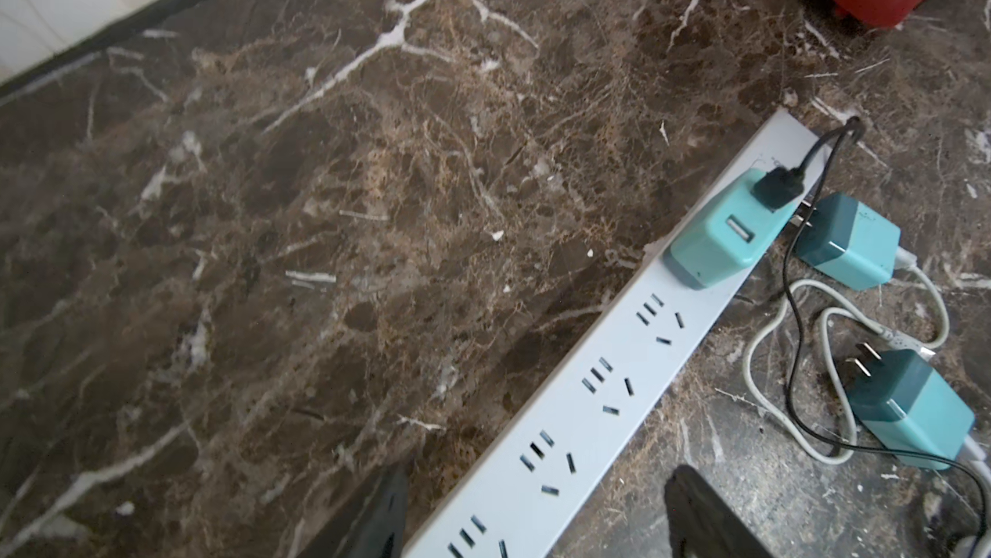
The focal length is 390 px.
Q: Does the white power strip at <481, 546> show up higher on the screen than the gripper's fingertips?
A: no
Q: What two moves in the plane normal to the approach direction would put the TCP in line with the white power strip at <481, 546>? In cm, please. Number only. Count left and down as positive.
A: (2.1, 8.0)
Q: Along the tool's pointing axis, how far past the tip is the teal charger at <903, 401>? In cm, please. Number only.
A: 9.0
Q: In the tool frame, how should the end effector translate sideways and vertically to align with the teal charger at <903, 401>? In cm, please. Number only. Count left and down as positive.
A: (-19.6, 6.5)
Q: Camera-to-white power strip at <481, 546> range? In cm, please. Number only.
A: 15.9
